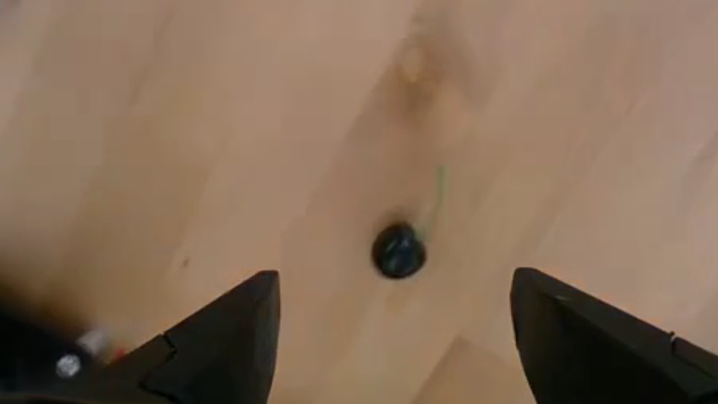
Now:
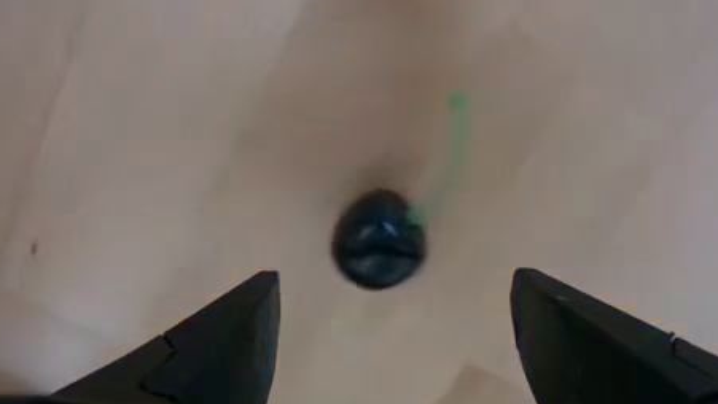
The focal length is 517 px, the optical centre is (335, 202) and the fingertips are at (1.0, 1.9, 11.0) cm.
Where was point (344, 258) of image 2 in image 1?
[380, 259]
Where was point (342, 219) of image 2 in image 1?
[377, 239]
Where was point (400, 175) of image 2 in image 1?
[409, 212]
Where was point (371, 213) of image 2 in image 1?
[394, 234]
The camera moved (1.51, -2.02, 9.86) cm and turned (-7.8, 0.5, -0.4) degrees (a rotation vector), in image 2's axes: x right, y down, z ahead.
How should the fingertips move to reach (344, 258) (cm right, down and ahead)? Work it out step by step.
Match in image 1: (380, 259)
Lens distortion: small
Without the rotation = (380, 259) rotated by (7.8, -0.5, 0.4) degrees = (375, 189)
Disparity in y = 189 − 258 = -69 px
Pixels from centre = 189 − 202 = -13 px
Depth = (focal length × move down − pixels from centre × move ahead) ÷ disparity = (517 × (-2.02) − (-13) × 9.86) ÷ (-69) = (-1044.34 − (-128.18)) ÷ (-69) = -916.16 ÷ (-69) = 13.3 cm
Right of the camera = (x − centre x) × depth ÷ focal length = (344 − 335) × 13.3 ÷ 517 = 0.2 cm
Down from the camera = (y − centre y) × depth ÷ focal length = (258 − 202) × 13.3 ÷ 517 = 1.4 cm
From the fingertips = (right, down, depth) − fingertips = (0.2, 1.4, 13.3) − (1.0, 1.9, 11.0) = (-0.8, -0.5, 2.3) cm
Between the fingers? no
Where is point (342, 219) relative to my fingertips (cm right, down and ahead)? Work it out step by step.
Match in image 1: (377, 239)
Lens distortion: small
Without the rotation = (377, 239) rotated by (7.8, -0.5, 0.4) degrees = (372, 169)
Disparity in y = 169 − 219 = -50 px
Pixels from centre = 169 − 202 = -33 px
Depth = (focal length × move down − pixels from centre × move ahead) ÷ disparity = (517 × (-2.02) − (-33) × 9.86) ÷ (-50) = (-1044.34 − (-325.38)) ÷ (-50) = -718.96 ÷ (-50) = 14.4 cm
Right of the camera = (x − centre x) × depth ÷ focal length = (342 − 335) × 14.4 ÷ 517 = 0.2 cm
Down from the camera = (y − centre y) × depth ÷ focal length = (219 − 202) × 14.4 ÷ 517 = 0.5 cm
From the fingertips = (right, down, depth) − fingertips = (0.2, 0.5, 14.4) − (1.0, 1.9, 11.0) = (-0.8, -1.4, 3.4) cm
Between the fingers? no
